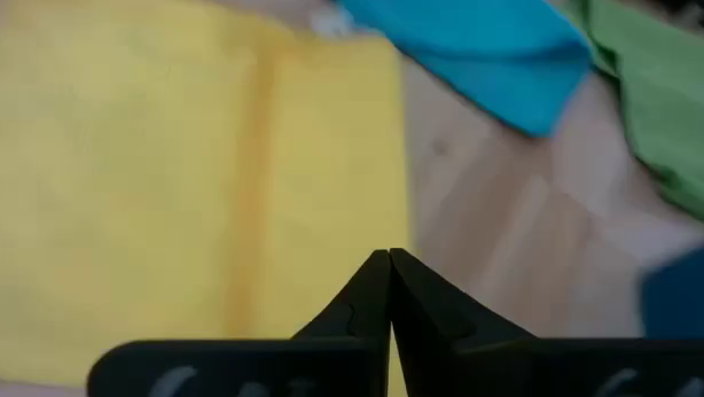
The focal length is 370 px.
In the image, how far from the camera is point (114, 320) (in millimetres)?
137

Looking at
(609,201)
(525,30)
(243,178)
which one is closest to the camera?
(243,178)

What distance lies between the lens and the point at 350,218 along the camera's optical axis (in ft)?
0.58

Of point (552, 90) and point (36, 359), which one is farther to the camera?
point (552, 90)

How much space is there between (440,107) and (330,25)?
8.6cm

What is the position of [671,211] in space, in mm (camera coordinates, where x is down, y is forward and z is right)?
(8, 230, 200)

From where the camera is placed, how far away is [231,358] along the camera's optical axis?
34mm

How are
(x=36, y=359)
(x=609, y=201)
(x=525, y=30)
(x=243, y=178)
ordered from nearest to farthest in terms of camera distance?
1. (x=36, y=359)
2. (x=243, y=178)
3. (x=609, y=201)
4. (x=525, y=30)

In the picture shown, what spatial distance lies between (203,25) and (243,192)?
10.8 cm

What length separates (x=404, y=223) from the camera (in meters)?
0.18

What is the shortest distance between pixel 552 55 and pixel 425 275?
0.797 ft

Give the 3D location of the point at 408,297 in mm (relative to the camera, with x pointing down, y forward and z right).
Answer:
(21, 78, 12)

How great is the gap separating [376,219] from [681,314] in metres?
0.15

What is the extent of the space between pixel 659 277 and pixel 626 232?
1.18 inches

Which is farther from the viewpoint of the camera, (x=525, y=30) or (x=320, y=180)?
(x=525, y=30)

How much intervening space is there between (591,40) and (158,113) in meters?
0.31

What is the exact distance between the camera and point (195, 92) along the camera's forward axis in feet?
0.62

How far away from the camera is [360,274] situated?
3.37 inches

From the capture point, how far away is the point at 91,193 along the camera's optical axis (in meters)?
0.15

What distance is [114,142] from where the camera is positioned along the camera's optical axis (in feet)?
0.55

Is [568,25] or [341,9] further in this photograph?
[568,25]

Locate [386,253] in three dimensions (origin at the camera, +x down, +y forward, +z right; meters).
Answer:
(0.015, 0.104, 0.010)

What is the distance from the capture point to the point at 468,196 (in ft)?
0.66
